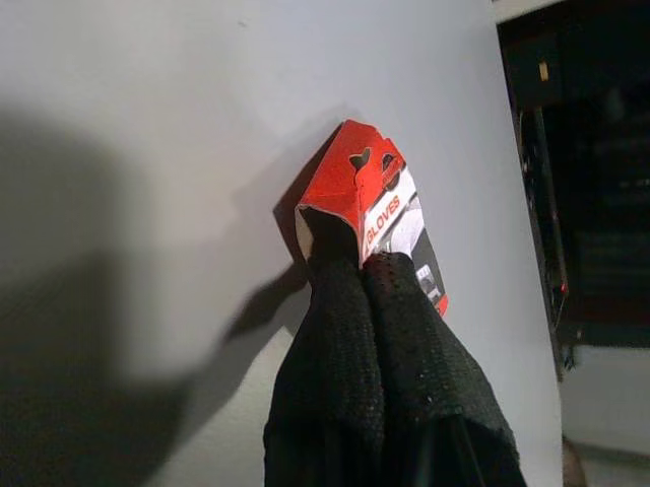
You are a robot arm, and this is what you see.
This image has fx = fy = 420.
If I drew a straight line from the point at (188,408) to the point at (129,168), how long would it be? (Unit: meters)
Around 0.048 meters.
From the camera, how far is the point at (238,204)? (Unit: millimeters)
Around 96 millimeters.
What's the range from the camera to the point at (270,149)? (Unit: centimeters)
Around 10.6 centimeters.
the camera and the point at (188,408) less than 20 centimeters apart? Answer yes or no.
Yes.
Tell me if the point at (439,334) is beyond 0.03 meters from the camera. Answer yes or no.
Yes.
